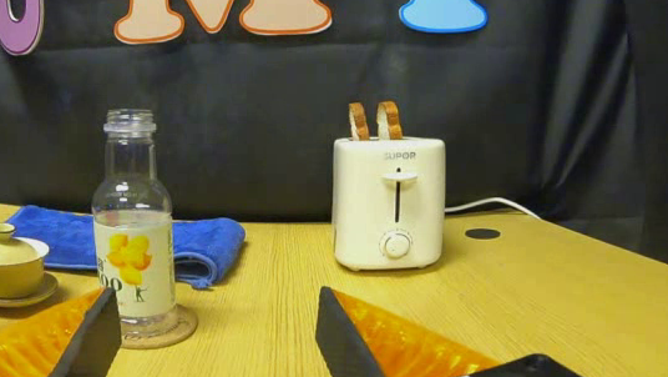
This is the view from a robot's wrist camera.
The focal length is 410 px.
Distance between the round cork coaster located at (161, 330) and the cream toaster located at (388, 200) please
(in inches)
Roughly 10.5in in a straight line.
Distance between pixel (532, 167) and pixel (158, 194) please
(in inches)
Roughly 25.5in in a straight line.
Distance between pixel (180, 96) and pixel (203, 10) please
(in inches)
Roughly 6.6in in a straight line.
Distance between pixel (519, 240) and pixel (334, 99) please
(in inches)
Roughly 15.2in in a straight line.
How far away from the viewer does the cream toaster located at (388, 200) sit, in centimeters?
42.9cm, roughly.
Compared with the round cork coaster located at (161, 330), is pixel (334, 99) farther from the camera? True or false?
True
